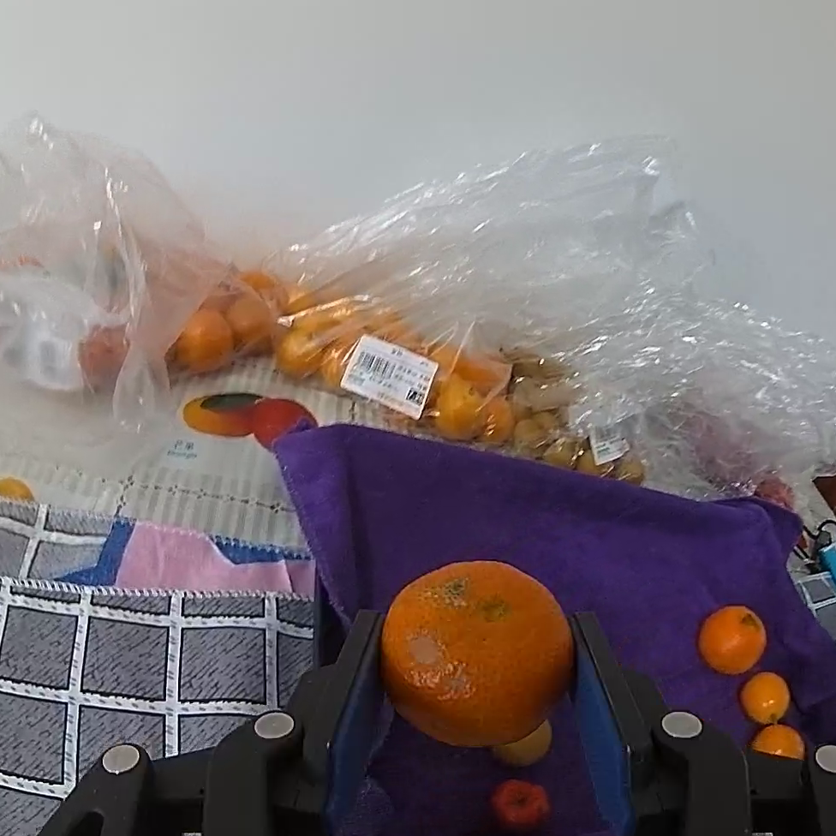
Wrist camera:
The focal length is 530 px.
[request] Which is further into the scene, the large orange at pixel (477, 652) or the purple terry towel?
[reply] The purple terry towel.
[request] Measured side to side, is the large orange at pixel (477, 652) larger than 6cm? (yes/no)
[reply] No.
